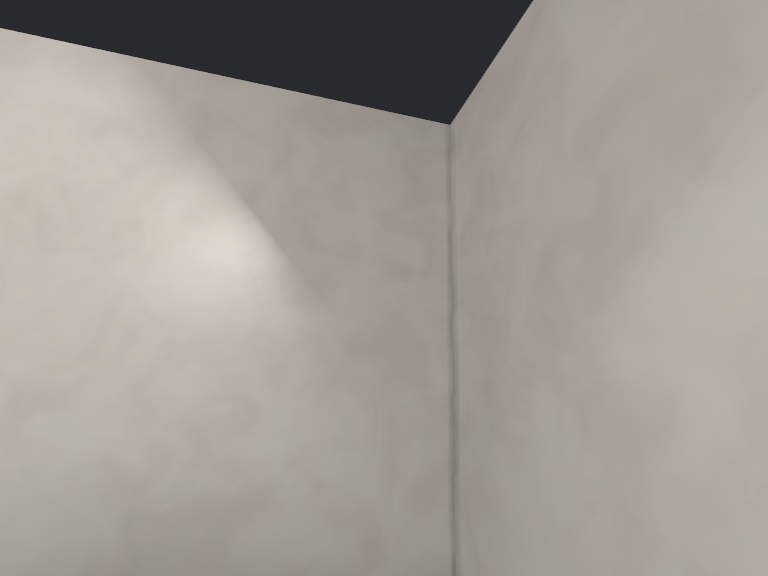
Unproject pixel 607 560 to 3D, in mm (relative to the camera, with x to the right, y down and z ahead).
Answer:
(621, 757, 1038)

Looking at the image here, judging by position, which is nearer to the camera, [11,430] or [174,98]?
[11,430]

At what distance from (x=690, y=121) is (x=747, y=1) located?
0.813 feet

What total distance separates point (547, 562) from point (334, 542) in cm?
95.5

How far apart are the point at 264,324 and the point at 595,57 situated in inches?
68.60

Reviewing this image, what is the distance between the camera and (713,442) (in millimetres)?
813

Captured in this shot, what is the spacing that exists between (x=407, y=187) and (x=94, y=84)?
1733 mm

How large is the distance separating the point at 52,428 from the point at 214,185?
1300 millimetres

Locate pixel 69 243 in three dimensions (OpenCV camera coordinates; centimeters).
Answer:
(-146.3, -20.7, 173.7)

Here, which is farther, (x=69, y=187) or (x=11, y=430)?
(x=69, y=187)

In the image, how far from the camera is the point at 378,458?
6.151 feet

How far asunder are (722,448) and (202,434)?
5.980 feet

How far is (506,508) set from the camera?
4.923 ft

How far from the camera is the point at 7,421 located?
1532 millimetres

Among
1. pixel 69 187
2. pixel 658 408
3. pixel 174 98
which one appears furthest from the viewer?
pixel 174 98

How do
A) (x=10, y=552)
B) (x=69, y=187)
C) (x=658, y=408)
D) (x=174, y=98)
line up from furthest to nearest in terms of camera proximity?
(x=174, y=98) > (x=69, y=187) > (x=10, y=552) > (x=658, y=408)

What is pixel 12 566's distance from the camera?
1.44m

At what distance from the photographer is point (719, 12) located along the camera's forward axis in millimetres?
885

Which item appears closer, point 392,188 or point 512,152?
point 512,152

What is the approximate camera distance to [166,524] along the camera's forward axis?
1.59 metres

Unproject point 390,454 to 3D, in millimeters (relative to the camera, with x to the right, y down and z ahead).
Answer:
(33, 845, 1894)

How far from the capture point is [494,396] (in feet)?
5.44

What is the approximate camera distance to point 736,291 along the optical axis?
2.618ft
